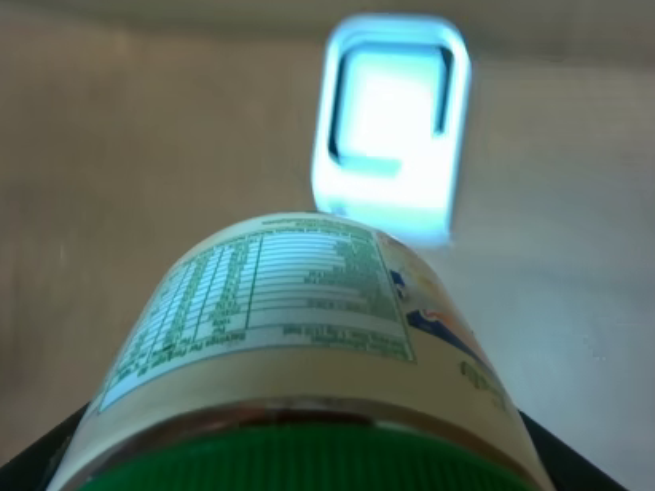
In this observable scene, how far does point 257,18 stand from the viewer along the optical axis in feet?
1.456

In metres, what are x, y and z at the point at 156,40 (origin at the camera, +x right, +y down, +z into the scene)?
(-0.161, -0.194, 0.478)

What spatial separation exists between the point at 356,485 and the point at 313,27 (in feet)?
1.420

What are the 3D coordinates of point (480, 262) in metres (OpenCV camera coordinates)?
(0.105, 0.011, 0.360)

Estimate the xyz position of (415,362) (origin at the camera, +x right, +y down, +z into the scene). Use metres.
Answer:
(0.011, 0.015, 0.067)

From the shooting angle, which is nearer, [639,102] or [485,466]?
[485,466]

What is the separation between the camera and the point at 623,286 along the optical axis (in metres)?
0.336

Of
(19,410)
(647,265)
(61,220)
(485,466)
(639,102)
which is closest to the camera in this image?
(485,466)

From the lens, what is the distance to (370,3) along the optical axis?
1.271ft

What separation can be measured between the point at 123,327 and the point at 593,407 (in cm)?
33.7

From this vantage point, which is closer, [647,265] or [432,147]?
[432,147]

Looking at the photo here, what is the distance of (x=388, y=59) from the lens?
12.51 inches

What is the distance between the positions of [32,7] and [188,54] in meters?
0.210

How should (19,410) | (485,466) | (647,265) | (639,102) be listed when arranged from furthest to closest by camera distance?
(19,410), (639,102), (647,265), (485,466)

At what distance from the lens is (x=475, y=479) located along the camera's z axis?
5.6 centimetres

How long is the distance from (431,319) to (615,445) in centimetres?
30.2

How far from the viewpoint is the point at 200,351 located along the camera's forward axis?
0.067 meters

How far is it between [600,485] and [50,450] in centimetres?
7.2

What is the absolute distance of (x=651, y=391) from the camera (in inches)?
12.49

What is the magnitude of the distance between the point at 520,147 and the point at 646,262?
0.112 meters

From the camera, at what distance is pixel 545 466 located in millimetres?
69

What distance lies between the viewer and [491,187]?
372 millimetres

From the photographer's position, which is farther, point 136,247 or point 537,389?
point 136,247
